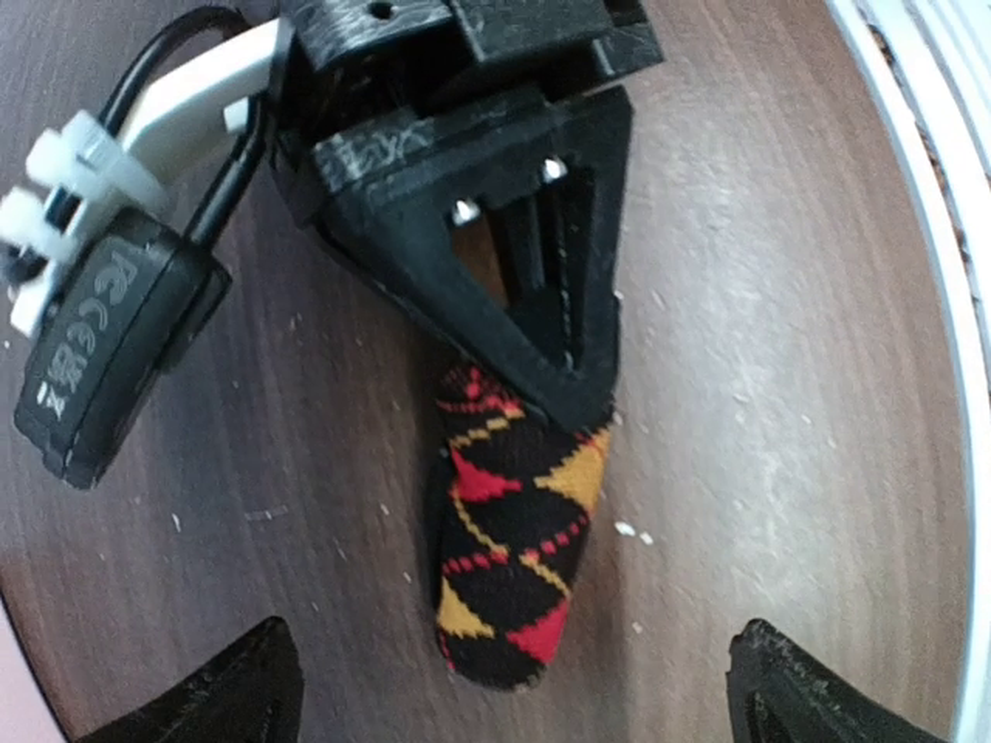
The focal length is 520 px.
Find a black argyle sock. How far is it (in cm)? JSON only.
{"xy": [519, 542], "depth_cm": 11.7}
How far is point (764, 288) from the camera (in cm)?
14.4
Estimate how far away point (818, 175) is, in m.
0.143
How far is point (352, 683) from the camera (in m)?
0.154
